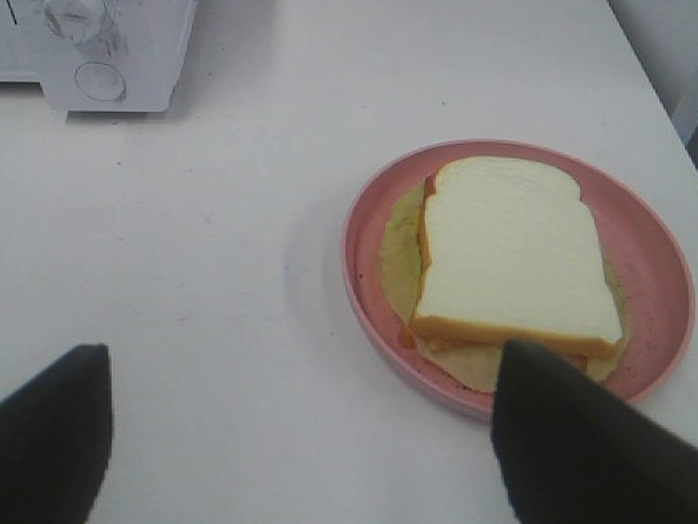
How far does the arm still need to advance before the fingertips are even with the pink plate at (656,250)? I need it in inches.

around 10.9 inches

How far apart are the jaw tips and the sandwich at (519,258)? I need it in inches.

around 11.3 inches

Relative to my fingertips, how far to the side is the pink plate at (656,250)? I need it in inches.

8.9 inches to the right

